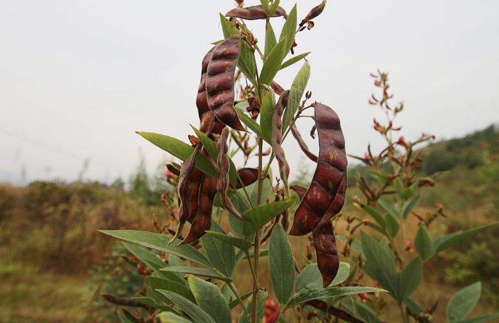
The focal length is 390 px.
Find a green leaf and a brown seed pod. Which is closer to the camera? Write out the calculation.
Green leaf: pixel (159, 244), depth ≈ 23.0 cm
Brown seed pod: pixel (323, 172), depth ≈ 19.8 cm
Depths: 19.8 < 23.0
Closer: brown seed pod
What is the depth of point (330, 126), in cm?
21.1
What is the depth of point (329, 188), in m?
0.197
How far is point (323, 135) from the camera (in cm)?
20.6
